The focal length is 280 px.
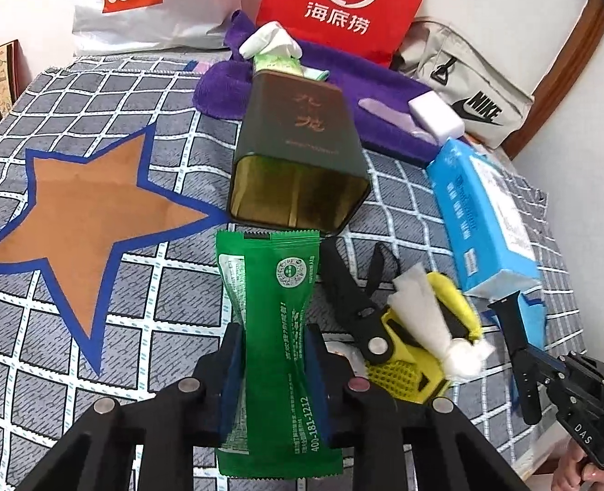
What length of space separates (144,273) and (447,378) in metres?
0.199

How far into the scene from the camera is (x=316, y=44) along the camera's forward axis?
1.135ft

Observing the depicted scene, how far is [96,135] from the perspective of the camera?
18.3 cm

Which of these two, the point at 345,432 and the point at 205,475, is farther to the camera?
the point at 205,475

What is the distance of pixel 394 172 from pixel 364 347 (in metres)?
0.193

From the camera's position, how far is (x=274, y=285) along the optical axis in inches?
4.90

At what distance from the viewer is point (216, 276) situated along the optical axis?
0.159m

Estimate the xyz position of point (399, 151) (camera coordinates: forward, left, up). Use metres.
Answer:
(0.277, -0.105, 0.100)

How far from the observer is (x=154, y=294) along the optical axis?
0.459ft

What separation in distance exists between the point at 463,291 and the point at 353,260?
117 mm

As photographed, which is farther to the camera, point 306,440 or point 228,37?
point 228,37

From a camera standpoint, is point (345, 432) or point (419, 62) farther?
point (419, 62)

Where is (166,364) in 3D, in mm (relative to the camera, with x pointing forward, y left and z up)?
(124, 69, -61)

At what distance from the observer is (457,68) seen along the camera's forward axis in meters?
0.369

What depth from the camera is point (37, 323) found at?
0.337ft

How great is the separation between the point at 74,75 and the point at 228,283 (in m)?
0.334

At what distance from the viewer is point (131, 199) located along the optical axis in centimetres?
16.5
